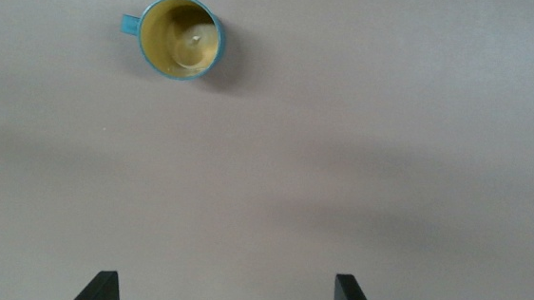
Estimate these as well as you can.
The cup at 179,32 is how far from the camera, in centimetres?
It's 45.0 centimeters away.
On which side, left or right, of the fingers is the cup at 179,32?
The answer is left.
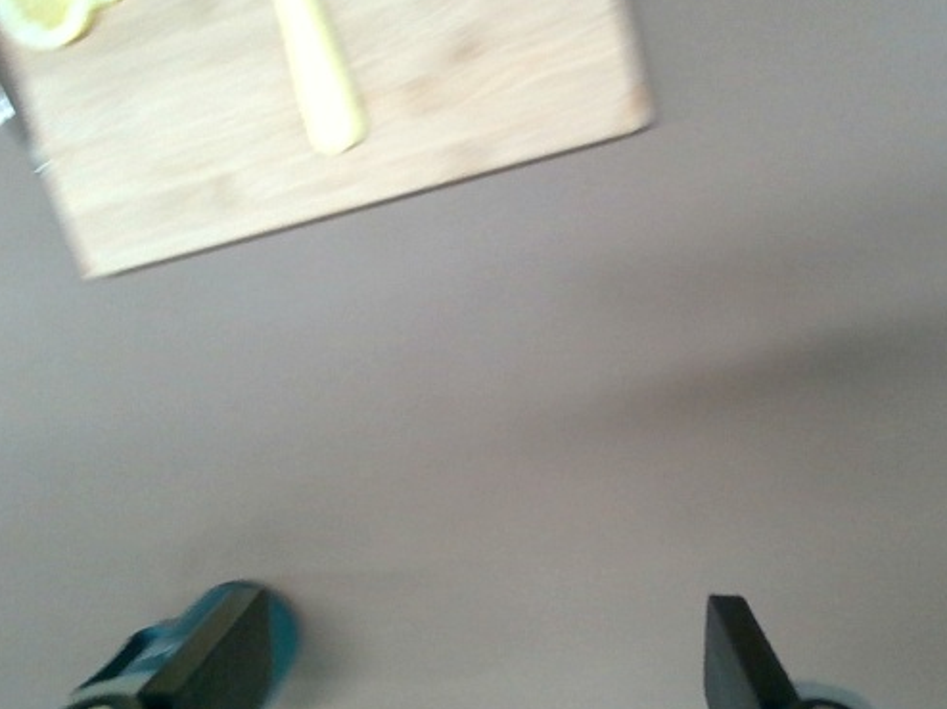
The cutting board at 474,0 is how far from the camera, in centimetres?
It's 38.3 centimeters away.
On which side, left or right, of the fingers is the cutting board at 474,0?
The answer is left.
